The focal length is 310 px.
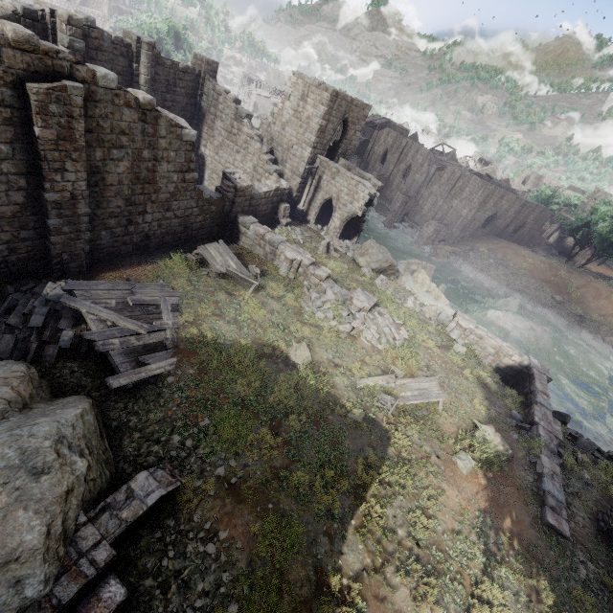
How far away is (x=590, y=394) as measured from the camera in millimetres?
26391

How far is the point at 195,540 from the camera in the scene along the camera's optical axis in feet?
22.6

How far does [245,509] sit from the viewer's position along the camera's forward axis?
303 inches

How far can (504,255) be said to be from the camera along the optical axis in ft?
140

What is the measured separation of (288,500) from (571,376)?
31126 millimetres

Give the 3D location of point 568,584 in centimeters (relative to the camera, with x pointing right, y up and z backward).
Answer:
(740, -786, -866)

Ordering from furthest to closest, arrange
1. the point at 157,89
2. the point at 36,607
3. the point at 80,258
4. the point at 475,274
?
1. the point at 475,274
2. the point at 157,89
3. the point at 80,258
4. the point at 36,607

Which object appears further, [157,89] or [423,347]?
[157,89]

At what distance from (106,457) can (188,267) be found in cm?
915

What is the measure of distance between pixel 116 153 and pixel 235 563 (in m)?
13.5

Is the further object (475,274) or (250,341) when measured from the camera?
(475,274)

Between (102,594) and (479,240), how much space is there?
51.8 metres

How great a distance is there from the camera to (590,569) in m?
9.23

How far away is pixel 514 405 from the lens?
14.5m

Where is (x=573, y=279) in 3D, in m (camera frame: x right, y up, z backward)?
(34.19, 3.50, -39.28)

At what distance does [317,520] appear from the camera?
7.99m

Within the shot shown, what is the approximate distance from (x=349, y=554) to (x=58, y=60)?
15.5m

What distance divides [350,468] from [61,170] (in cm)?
1330

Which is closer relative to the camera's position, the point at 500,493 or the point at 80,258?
the point at 500,493

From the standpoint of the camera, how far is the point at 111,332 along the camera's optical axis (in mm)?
9570

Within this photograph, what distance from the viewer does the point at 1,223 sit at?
9.93 metres

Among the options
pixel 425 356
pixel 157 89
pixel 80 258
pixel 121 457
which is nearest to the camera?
pixel 121 457

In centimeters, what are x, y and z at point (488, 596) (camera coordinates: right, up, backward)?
(459, -729, -771)
